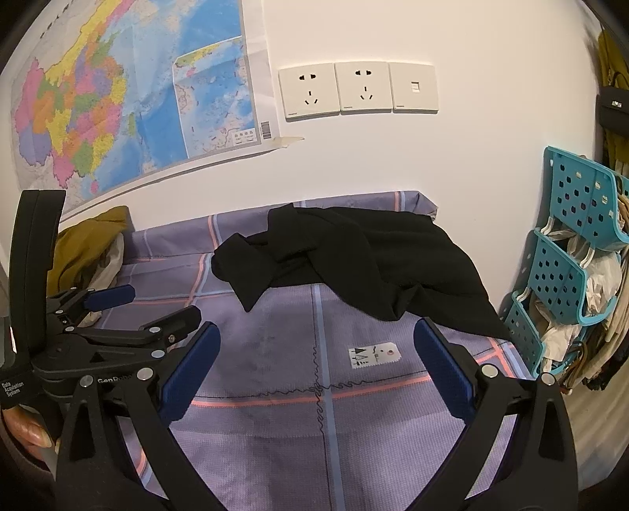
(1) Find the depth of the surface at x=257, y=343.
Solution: ~20.0 centimeters.
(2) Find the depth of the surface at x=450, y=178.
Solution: ~39.6 centimeters.
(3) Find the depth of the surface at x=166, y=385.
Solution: ~6.1 centimeters.
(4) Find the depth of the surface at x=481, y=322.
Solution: ~17.5 centimeters.
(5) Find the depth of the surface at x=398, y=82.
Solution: ~30.0 centimeters.
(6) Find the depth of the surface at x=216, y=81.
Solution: ~29.1 centimeters.
